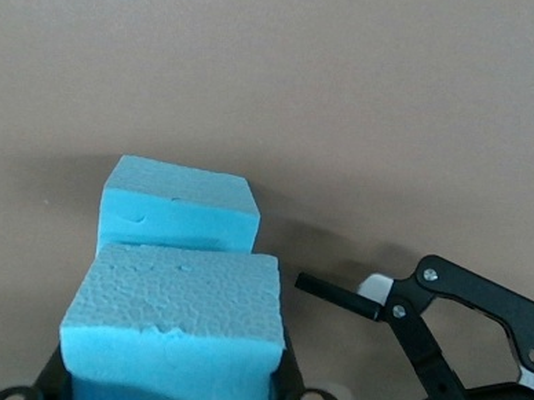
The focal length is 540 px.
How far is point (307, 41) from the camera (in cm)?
24.3
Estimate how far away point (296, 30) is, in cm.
24.2
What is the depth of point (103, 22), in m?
0.237
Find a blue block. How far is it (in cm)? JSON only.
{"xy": [171, 331], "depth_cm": 12.7}
